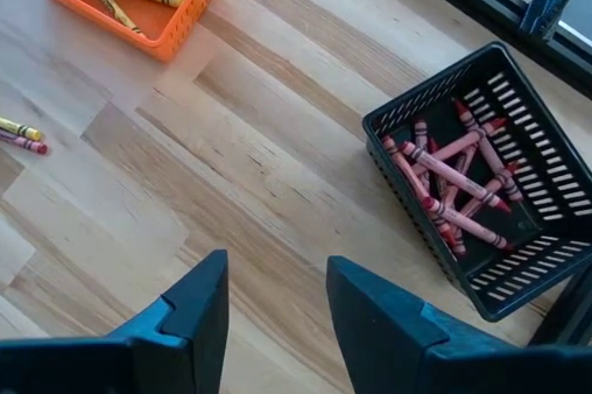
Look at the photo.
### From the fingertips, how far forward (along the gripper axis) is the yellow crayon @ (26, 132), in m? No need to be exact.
about 0.20 meters

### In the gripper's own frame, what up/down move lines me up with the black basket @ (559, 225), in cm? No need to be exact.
down: 6 centimeters

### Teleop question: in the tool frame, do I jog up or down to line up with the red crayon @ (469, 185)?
down

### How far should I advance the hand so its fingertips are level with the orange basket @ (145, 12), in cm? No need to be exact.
about 25 centimeters

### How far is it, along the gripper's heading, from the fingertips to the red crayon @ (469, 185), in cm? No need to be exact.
about 16 centimeters

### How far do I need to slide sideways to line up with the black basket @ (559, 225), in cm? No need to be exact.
right: 22 centimeters

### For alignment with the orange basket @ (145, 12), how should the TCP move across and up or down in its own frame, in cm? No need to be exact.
left: 10 centimeters, up: 10 centimeters

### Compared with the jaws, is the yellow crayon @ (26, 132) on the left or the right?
left

